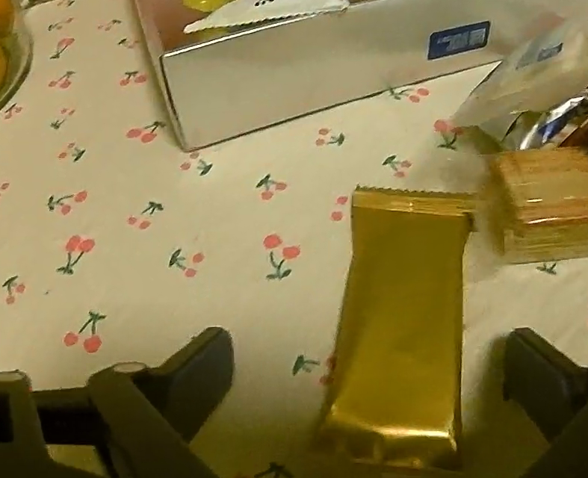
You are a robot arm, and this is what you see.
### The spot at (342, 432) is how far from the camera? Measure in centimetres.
The depth is 13.5 cm.

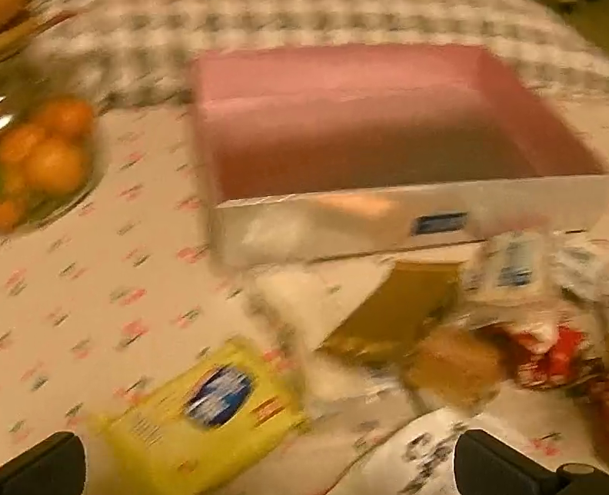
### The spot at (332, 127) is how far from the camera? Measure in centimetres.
The depth is 43.1 cm.

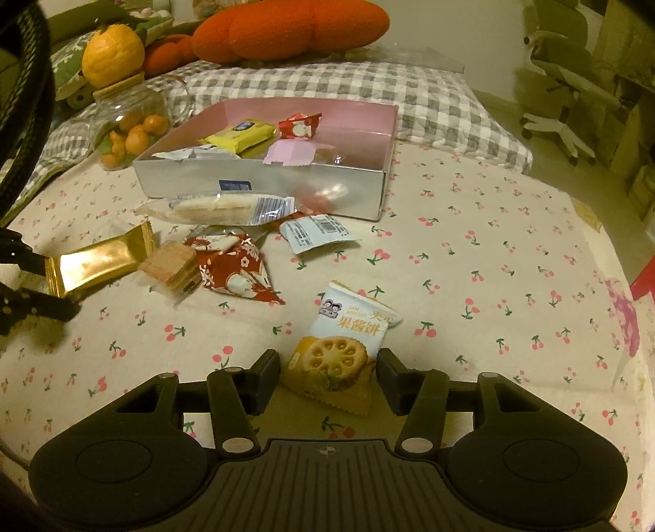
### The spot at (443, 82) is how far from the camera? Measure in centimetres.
The depth is 37.3 cm.

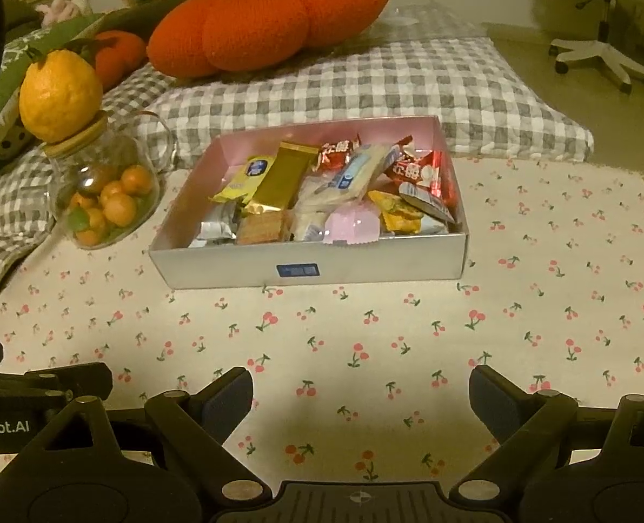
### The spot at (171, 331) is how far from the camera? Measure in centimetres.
The depth is 31.1 cm.

